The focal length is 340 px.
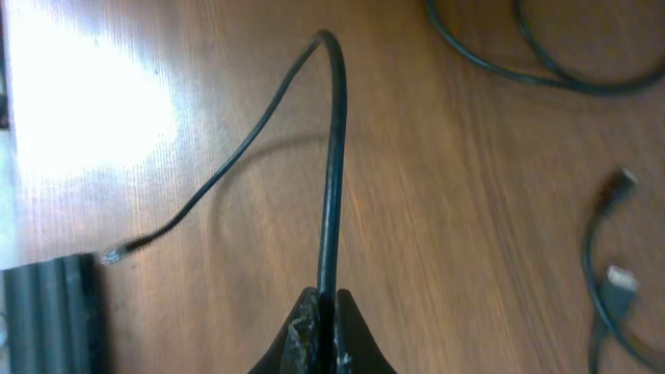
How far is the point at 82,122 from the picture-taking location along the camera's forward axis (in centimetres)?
29.8

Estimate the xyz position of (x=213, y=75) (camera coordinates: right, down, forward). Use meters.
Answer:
(-0.108, -0.101, 0.303)

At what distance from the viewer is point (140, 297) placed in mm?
271

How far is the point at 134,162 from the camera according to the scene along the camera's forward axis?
290mm

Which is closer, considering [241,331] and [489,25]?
[241,331]

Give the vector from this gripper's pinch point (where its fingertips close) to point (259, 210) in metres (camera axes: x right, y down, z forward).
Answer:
(-0.061, -0.015, 0.186)

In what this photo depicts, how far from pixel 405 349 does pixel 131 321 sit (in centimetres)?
21.8

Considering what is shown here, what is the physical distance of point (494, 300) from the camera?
0.265m

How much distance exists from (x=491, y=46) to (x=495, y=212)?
0.496 ft

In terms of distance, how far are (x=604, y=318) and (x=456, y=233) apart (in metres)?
0.127

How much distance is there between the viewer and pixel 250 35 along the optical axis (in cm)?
30.9

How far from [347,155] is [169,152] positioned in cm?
15.4

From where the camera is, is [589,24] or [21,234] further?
[589,24]

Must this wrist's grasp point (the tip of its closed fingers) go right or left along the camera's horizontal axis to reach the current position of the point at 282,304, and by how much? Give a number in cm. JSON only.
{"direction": "left", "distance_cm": 4.0}

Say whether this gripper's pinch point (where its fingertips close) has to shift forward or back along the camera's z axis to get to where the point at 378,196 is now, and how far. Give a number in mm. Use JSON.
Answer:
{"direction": "forward", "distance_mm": 186}

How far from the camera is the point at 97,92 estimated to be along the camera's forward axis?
0.992ft

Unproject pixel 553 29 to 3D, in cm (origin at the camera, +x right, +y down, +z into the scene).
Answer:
(20.1, -14.5, 30.5)

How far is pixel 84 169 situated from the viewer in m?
0.290

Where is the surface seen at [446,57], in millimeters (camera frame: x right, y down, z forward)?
(102, -117, 302)

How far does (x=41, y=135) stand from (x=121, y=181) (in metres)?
0.088

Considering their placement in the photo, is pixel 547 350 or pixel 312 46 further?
pixel 312 46

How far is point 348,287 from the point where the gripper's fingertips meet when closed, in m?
0.180

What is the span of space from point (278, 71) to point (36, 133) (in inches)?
8.75

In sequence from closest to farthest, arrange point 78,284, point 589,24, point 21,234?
point 78,284 → point 21,234 → point 589,24

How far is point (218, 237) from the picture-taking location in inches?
10.94

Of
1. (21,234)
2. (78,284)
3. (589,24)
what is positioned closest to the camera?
(78,284)

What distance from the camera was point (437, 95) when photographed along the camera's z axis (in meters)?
0.296
